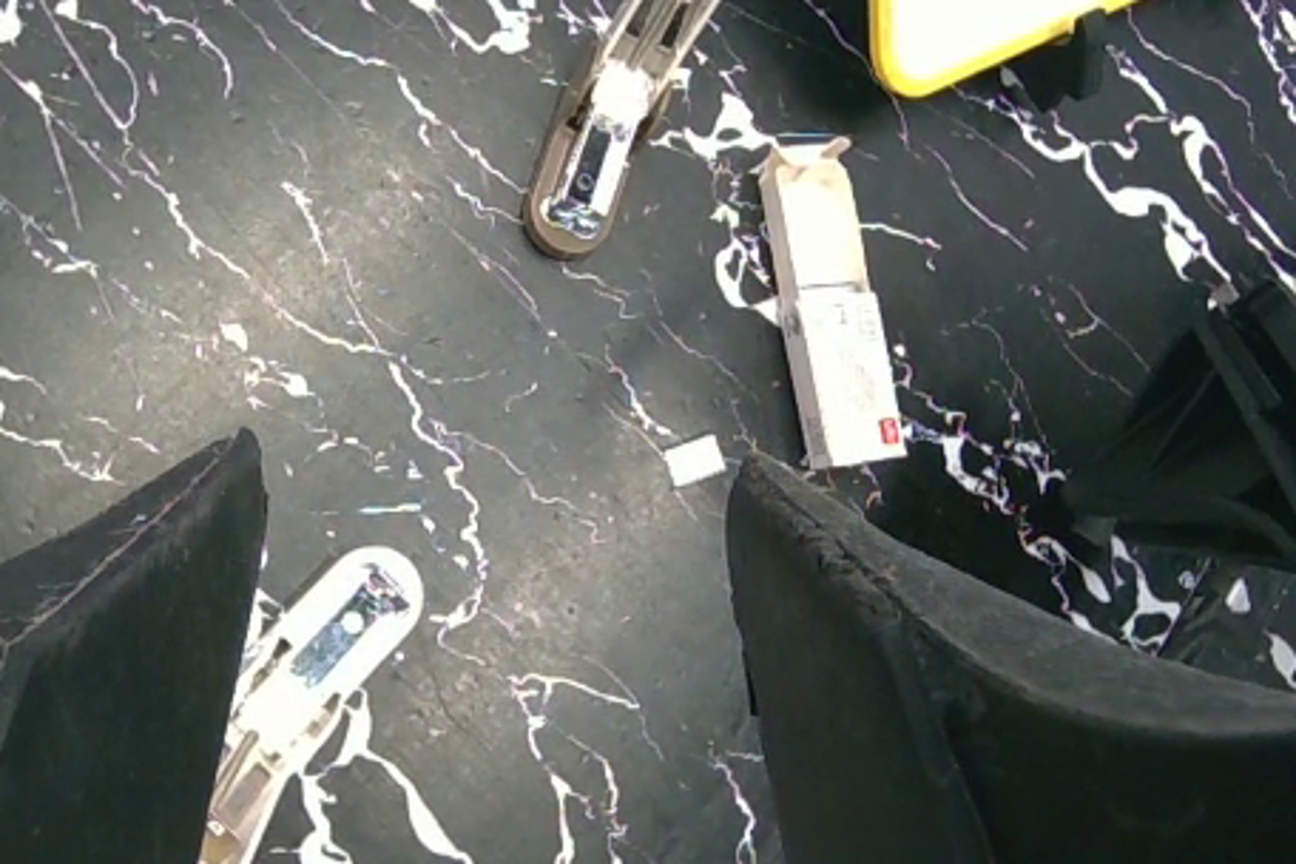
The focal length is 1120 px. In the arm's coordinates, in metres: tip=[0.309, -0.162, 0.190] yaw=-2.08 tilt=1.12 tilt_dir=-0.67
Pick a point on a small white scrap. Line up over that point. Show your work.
Small white scrap: pixel (694, 461)
Going straight down, the gripper lands at: (294, 535)
Error right in the image ≈ 0.124 m
Error up in the image ≈ 0.026 m
Image right, in the arm's axes = (cos(yaw), sin(yaw)) = (cos(-2.08), sin(-2.08)) = (-0.487, -0.873)
Image up, in the arm's axes = (-sin(yaw), cos(yaw)) = (0.873, -0.487)
Move = error right * image right + error up * image up = 0.124 * (-0.487, -0.873) + 0.026 * (0.873, -0.487) = (-0.038, -0.121) m
Goal = tip + move = (0.309, -0.162) + (-0.038, -0.121) = (0.271, -0.283) m
Length of the move = sqrt((-0.038)^2 + (-0.121)^2) = 0.127 m
Already lined up (within 0.02 m)? 0.127 >= 0.02, so no
